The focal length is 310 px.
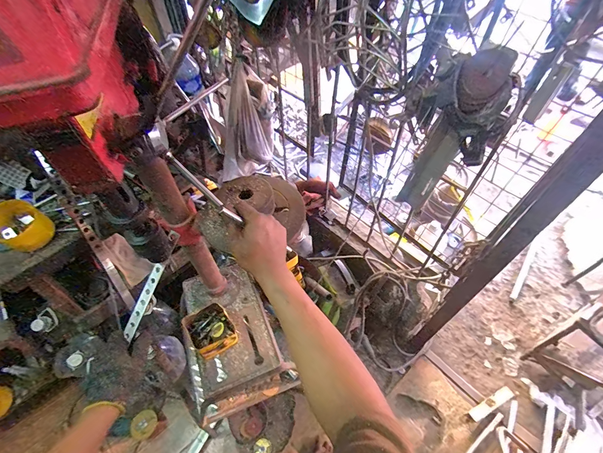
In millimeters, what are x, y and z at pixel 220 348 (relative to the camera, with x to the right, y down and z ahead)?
(-230, 345, 873)

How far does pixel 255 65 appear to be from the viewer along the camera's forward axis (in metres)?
1.048

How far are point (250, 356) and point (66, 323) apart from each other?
631mm

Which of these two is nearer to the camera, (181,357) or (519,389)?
(181,357)

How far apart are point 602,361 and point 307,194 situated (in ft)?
4.337

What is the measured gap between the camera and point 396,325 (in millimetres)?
1296

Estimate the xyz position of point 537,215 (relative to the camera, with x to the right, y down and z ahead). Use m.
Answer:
(0.493, -0.022, 0.641)

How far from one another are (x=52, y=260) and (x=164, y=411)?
2.364ft

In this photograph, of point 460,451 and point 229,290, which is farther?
point 460,451

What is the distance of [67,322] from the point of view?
3.276 ft

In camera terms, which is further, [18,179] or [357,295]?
[357,295]

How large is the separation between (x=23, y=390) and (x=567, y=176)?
164.7 centimetres

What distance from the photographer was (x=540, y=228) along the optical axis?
65.7 cm

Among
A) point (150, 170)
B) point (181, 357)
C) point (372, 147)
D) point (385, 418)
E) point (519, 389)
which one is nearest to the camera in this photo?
point (385, 418)

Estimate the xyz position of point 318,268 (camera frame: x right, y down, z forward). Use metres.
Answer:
(0.066, 0.162, 1.172)

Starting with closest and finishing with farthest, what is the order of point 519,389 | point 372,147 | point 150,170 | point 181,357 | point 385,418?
point 385,418
point 150,170
point 372,147
point 181,357
point 519,389

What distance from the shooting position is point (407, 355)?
1258 millimetres

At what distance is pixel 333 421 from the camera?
1.091ft

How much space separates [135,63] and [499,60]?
0.611 meters

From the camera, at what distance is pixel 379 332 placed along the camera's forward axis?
131.1 centimetres

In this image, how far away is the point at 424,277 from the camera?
1088 mm

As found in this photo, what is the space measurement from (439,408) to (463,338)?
350 millimetres

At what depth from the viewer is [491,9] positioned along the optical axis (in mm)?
537
